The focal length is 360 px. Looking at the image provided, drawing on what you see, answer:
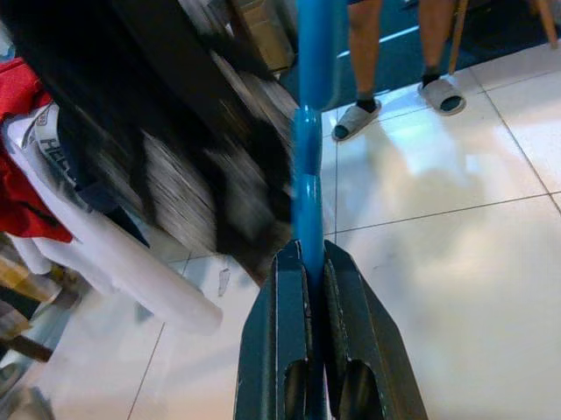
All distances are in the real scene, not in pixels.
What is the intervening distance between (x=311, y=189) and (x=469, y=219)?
0.92m

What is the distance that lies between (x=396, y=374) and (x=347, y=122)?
4.281ft

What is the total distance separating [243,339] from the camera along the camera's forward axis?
74 mm

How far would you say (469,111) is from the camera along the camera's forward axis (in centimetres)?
111.9

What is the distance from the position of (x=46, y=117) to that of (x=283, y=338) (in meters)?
0.55

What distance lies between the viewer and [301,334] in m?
0.07

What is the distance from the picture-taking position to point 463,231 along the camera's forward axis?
0.87 m

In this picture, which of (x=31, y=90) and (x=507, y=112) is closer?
(x=31, y=90)

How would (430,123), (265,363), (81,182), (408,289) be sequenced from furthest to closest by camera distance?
(430,123)
(408,289)
(81,182)
(265,363)

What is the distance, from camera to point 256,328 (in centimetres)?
7.2

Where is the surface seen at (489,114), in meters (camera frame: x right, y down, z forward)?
(0.639, -0.281, 1.077)

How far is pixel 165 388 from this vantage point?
949mm

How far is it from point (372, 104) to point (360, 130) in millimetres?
133

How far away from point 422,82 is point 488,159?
1.684 feet

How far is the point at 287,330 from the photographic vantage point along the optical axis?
0.225 ft

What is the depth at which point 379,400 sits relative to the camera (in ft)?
0.20

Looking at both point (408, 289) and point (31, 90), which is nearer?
point (31, 90)

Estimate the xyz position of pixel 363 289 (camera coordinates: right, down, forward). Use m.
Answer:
(0.018, 0.019, 0.079)

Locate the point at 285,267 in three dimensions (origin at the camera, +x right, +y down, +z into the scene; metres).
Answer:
(0.001, 0.014, 0.082)

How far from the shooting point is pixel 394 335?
0.237 feet

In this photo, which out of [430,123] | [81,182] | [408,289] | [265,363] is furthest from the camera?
[430,123]

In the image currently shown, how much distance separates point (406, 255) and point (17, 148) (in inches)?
32.26

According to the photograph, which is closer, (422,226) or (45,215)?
(45,215)
